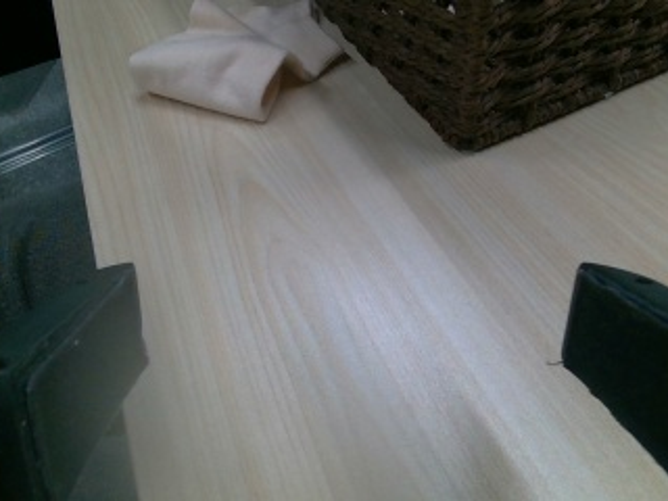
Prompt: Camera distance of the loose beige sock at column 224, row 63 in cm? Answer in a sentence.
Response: The camera is separated from the loose beige sock at column 224, row 63 by 23.2 cm.

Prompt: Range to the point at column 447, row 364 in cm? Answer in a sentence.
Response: Measured from the camera, the point at column 447, row 364 is 14.8 cm away.

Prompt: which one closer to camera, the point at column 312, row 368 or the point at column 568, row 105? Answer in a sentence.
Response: The nearer to the camera, of the point at column 312, row 368 and the point at column 568, row 105, is the point at column 312, row 368.

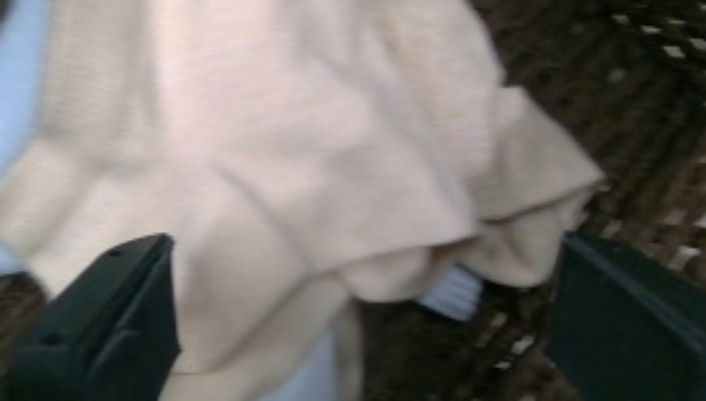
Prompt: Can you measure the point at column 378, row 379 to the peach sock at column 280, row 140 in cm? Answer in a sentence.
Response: distance from the point at column 378, row 379 to the peach sock at column 280, row 140 is roughly 8.9 cm

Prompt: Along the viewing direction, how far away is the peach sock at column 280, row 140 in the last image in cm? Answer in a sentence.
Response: By my estimate, the peach sock at column 280, row 140 in the last image is 14.1 cm from the camera.

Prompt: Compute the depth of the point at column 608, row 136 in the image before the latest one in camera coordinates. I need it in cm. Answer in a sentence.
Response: The distance from the camera to the point at column 608, row 136 in the image before the latest one comes out to 20.1 cm.

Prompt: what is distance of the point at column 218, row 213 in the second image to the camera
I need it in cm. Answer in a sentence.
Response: The range from the camera to the point at column 218, row 213 in the second image is 13.5 cm.

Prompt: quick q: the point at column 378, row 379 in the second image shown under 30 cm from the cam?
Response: Yes.

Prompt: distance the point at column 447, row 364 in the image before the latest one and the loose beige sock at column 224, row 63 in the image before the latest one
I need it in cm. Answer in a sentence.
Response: The actual distance between the point at column 447, row 364 in the image before the latest one and the loose beige sock at column 224, row 63 in the image before the latest one is close to 18.3 cm.

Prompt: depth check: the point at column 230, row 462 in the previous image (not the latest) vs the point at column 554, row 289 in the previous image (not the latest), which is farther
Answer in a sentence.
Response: As for the point at column 230, row 462 in the previous image (not the latest) and the point at column 554, row 289 in the previous image (not the latest), the farther away is the point at column 554, row 289 in the previous image (not the latest).

